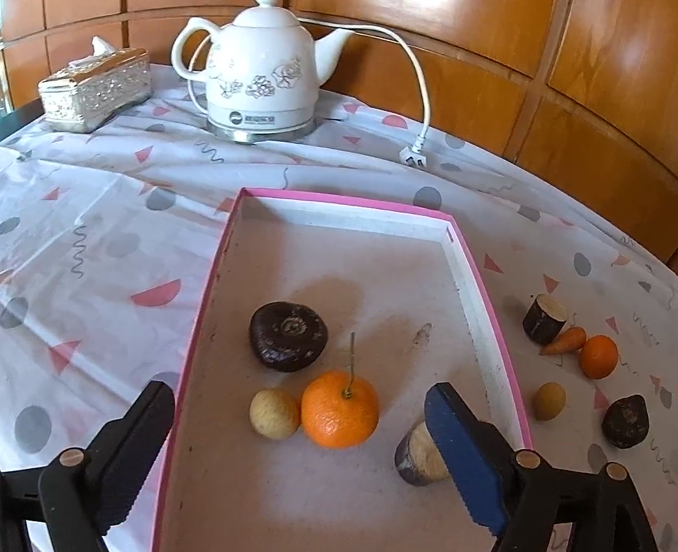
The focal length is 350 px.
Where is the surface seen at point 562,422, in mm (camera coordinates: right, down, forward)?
(177, 110, 213)

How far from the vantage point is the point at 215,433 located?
0.165 meters

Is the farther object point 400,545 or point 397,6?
point 397,6

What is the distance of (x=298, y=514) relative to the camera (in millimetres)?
144

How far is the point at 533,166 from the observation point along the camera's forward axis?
458 millimetres

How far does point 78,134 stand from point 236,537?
54.3 centimetres

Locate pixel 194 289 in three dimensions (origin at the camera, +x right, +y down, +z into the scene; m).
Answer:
(-0.102, 0.009, 0.234)

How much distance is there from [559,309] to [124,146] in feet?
1.677

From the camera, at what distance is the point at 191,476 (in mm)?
145

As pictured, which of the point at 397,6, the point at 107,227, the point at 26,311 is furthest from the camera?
the point at 397,6

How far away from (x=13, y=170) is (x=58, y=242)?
0.238 meters

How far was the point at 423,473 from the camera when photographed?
15.0 cm

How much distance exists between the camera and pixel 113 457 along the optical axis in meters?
0.059

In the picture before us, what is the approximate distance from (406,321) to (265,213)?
146 mm

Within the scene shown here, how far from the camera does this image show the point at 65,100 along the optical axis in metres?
0.350

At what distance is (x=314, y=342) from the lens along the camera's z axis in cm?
19.3

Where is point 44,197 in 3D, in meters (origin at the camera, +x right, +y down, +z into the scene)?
(-0.323, -0.092, 0.279)

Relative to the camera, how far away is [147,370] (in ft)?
0.595

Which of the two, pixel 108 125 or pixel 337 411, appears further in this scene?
pixel 108 125

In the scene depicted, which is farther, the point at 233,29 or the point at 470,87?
the point at 470,87

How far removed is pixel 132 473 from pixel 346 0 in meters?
0.559

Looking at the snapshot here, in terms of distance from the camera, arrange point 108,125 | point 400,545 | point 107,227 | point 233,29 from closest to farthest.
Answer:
point 400,545 → point 107,227 → point 233,29 → point 108,125

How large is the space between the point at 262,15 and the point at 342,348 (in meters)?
0.389
